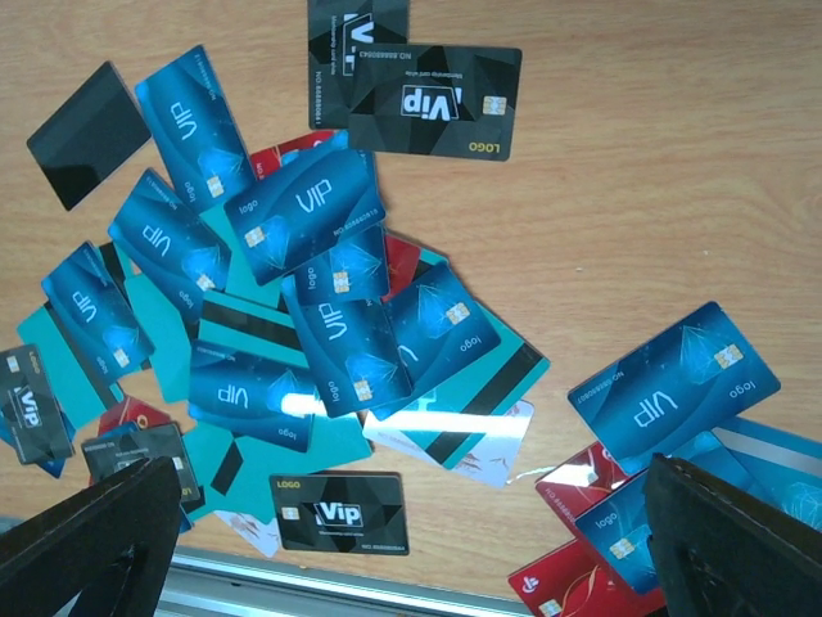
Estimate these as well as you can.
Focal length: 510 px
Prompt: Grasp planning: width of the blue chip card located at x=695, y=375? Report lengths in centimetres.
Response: 5.2 centimetres

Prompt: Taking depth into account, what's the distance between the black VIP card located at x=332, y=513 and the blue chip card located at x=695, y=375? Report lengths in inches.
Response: 8.7 inches

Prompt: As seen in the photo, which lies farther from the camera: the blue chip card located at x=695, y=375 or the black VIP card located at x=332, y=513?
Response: the black VIP card

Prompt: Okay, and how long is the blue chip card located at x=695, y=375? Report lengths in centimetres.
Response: 8.5 centimetres

